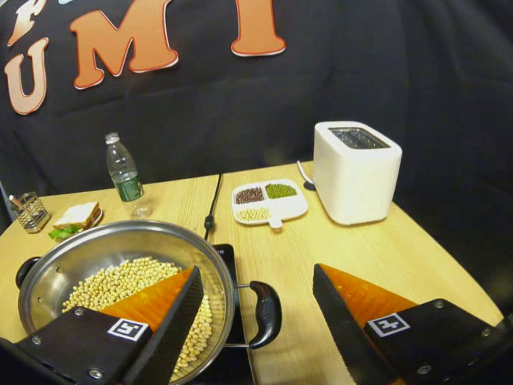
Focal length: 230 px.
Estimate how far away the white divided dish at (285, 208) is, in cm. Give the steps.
Actual size ≈ 16.0 cm
Edge pixels: (233, 210), (306, 200)
Size in pixels = √((306 − 233)² + (210 − 200)²) = 74 px
Distance = focal length × actual size / size in pixels = 230 × 16.0 / 74 = 49.7 cm
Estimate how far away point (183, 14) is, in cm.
50.4
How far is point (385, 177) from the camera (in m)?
0.336
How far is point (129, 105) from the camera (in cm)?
60.7
